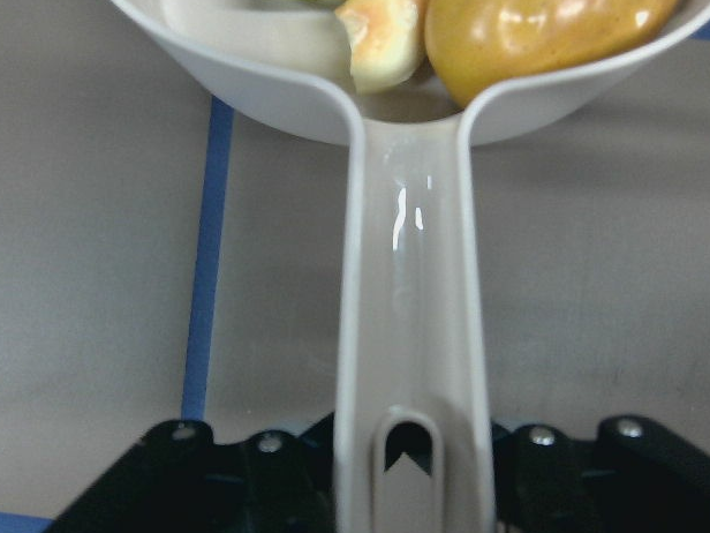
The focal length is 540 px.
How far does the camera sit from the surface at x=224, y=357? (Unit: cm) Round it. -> Maybe 23 centimeters.
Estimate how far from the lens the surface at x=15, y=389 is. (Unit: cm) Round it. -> Maybe 23 centimeters.
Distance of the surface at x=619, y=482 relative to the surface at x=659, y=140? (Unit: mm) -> About 172 millimeters, straight-line.
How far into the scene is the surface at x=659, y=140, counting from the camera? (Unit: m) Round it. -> 0.22 meters, roughly.
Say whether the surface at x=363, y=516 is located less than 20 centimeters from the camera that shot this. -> yes
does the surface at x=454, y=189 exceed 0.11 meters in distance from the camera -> yes
